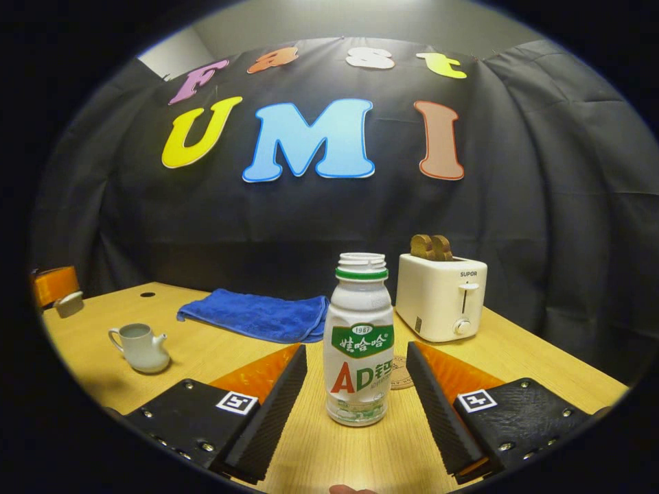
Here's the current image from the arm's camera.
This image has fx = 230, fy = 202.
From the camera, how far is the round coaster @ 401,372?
about 24.8 centimeters
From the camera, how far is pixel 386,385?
about 14.6 centimeters
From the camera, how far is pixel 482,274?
about 29.7 centimeters
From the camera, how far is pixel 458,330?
about 29.6 centimeters
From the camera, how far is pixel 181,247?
about 58.3 centimeters
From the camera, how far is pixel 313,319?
about 42.3 centimeters
